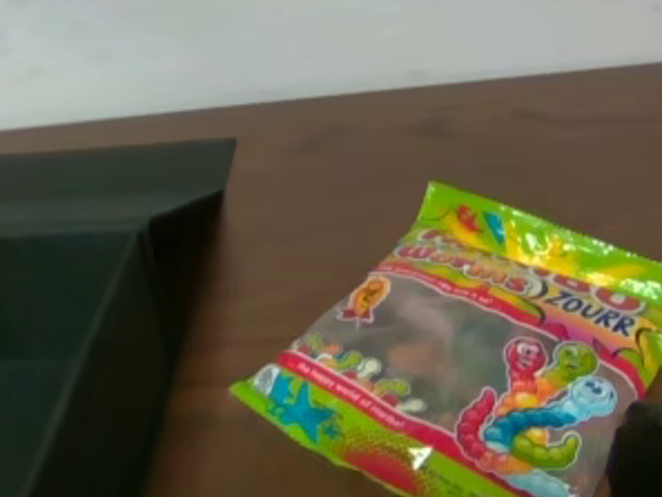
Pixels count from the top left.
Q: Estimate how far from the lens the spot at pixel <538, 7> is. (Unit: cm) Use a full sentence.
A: The distance between the lens and the spot at pixel <538, 7> is 57.6 centimetres.
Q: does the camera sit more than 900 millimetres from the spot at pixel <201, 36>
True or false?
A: false
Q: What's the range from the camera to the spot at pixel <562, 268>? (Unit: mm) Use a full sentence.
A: From the lens, the spot at pixel <562, 268> is about 363 millimetres away.
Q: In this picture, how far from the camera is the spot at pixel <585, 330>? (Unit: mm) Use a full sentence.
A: Seen from the camera, the spot at pixel <585, 330> lies at a depth of 320 millimetres.
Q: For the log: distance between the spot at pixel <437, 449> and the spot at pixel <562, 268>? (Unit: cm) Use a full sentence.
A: From the spot at pixel <437, 449> to the spot at pixel <562, 268> it is 12.9 centimetres.
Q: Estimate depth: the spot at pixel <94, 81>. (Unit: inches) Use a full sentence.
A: From the viewpoint of this photo, the spot at pixel <94, 81> is 23.3 inches away.
